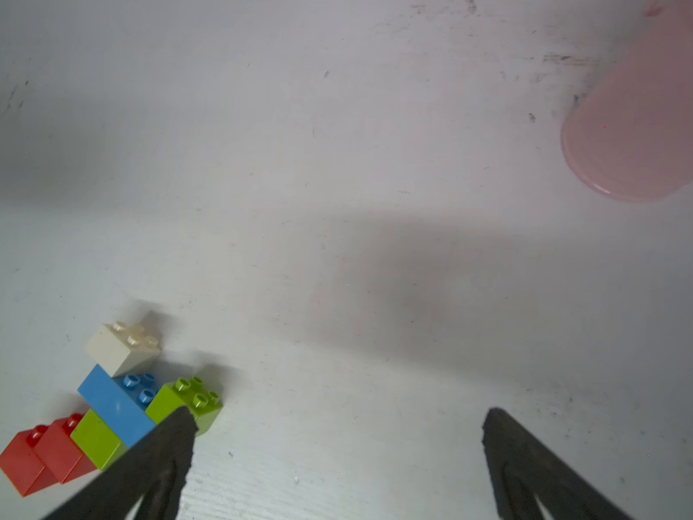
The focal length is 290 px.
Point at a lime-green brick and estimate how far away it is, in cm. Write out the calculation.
Position in the image: (185, 392)
Edges: (160, 388), (211, 424)
Size in the image = sqrt((211 - 160)^2 + (424 - 388)^2) = 62 px
Physical size ≈ 4.1 cm
Depth = focal length * physical size / size in the image = 290 * 4.1 / 62 = 19.2 cm
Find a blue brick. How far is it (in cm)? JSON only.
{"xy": [119, 398], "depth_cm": 18.3}
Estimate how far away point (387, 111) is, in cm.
26.1
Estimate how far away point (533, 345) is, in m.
0.204
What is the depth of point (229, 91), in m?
0.282
